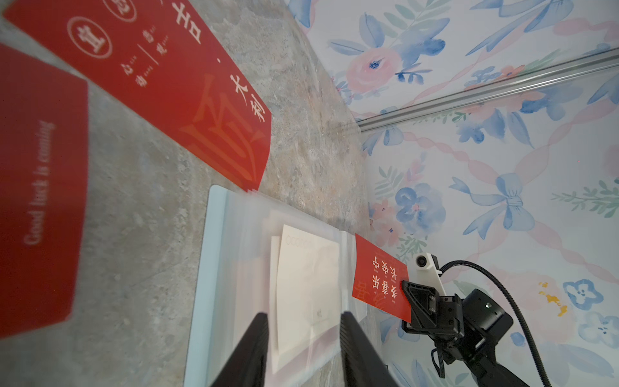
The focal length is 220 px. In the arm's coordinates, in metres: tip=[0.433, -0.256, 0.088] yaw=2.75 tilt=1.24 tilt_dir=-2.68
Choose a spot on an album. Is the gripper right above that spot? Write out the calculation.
Album: at (214, 268)
Going straight down, the gripper lands at: (195, 308)
Gap right in the image: about 0.011 m
Gap up in the image: about 0.022 m
Image right, in the arm's axes = (cos(yaw), sin(yaw)) = (cos(2.75), sin(2.75)) = (-0.924, 0.382)
Image up, in the arm's axes = (-sin(yaw), cos(yaw)) = (-0.382, -0.924)
Move = gap right * image right + gap up * image up = 0.011 * (-0.924, 0.382) + 0.022 * (-0.382, -0.924) = (-0.019, -0.016) m
New position = tip + move = (0.433, -0.256) + (-0.019, -0.016) = (0.414, -0.272) m
Distance to move = sqrt((-0.019)^2 + (-0.016)^2) = 0.025 m
Lined up (within 0.02 m)? 0.025 >= 0.02, so no
